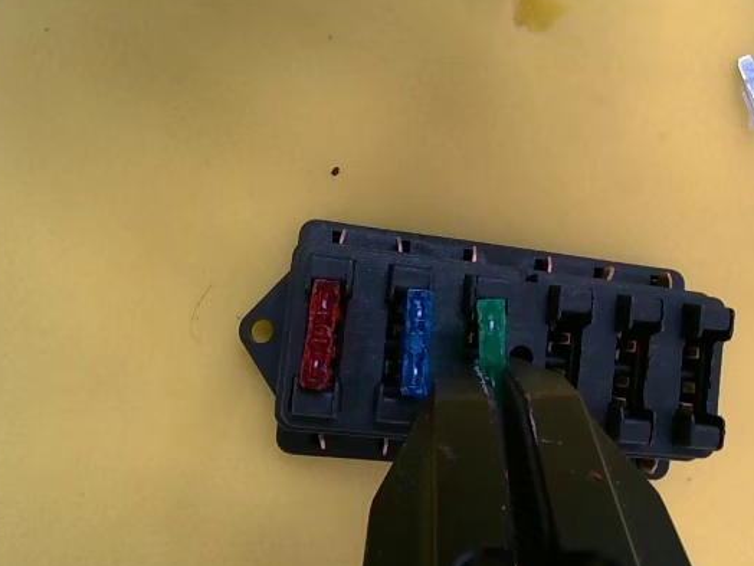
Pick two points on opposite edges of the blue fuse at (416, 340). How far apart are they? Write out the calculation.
Real size ≈ 2.0 cm
Edges: (414, 396), (419, 290)
Size in the image = √((419 − 414)² + (396 − 290)²) = 106 px
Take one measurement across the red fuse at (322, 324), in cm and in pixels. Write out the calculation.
Real size ≈ 2.1 cm
Edges: (315, 391), (328, 280)
Size in the image = √((328 − 315)² + (391 − 280)²) = 112 px
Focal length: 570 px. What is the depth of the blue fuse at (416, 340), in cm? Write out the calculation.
Depth = focal length × real size ÷ size in the image = 570 × 2.0 ÷ 106 = 10.8 cm
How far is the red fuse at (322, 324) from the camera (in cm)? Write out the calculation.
Depth = focal length × real size ÷ size in the image = 570 × 2.1 ÷ 112 = 10.7 cm
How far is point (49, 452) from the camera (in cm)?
12.0
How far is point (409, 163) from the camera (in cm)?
13.4
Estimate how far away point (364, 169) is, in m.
0.132
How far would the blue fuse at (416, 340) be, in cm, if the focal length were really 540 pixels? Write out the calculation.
Depth = focal length × real size ÷ size in the image = 540 × 2.0 ÷ 106 = 10.2 cm
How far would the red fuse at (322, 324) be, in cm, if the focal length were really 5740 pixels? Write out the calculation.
Depth = focal length × real size ÷ size in the image = 5740 × 2.1 ÷ 112 = 107.6 cm
